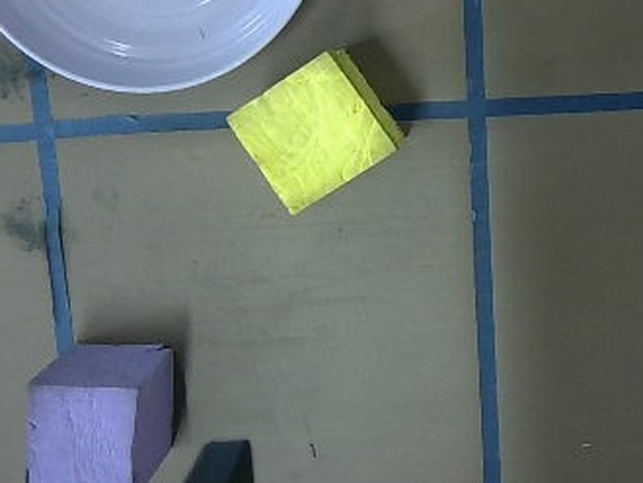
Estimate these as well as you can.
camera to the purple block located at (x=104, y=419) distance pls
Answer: Roughly 18.1 inches.
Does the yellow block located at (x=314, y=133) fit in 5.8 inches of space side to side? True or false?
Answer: True.
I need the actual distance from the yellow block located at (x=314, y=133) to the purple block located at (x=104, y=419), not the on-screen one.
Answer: Roughly 7.3 inches.
